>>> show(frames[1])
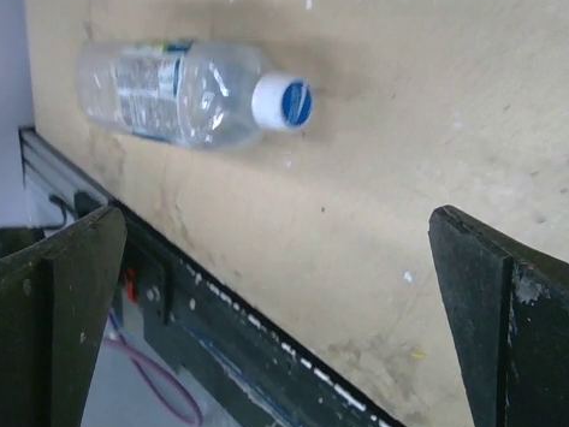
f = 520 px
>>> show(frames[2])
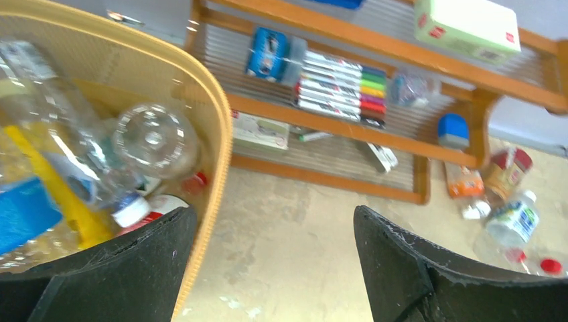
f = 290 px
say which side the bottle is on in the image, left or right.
Left
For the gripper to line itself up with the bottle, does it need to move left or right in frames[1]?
Left
